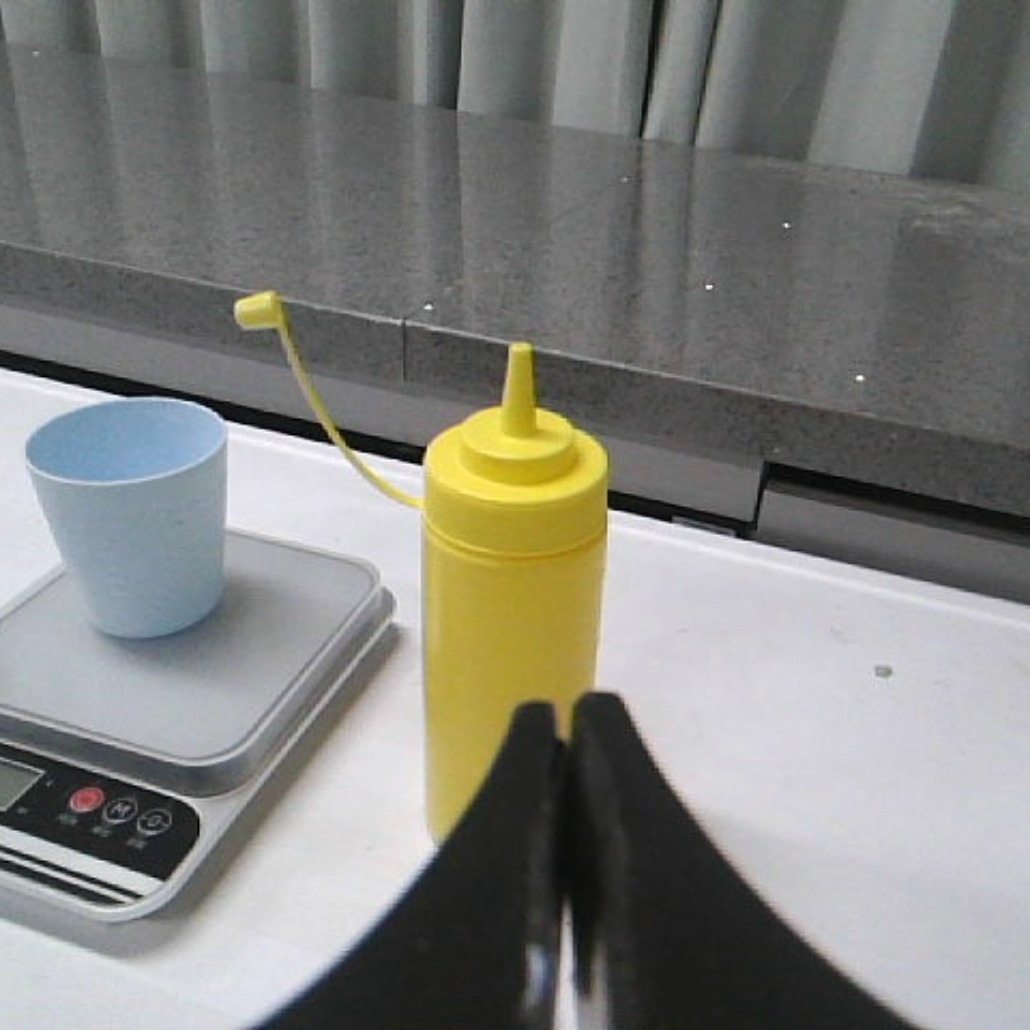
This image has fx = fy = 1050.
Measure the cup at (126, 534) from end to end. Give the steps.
Actual size ≈ 9.9 cm
Edge pixels: (126, 400), (126, 636)
Size in pixels = 636 - 400 = 236 px
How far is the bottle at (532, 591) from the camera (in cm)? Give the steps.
Actual size ≈ 5.8 cm
Edge pixels: (425, 591), (599, 591)
Size in pixels = 599 - 425 = 174 px
Depth = focal length * actual size / size in pixels = 1050 * 5.8 / 174 = 35.0 cm
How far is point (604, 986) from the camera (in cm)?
6.5
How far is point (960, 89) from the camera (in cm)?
102.8
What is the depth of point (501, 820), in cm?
8.6
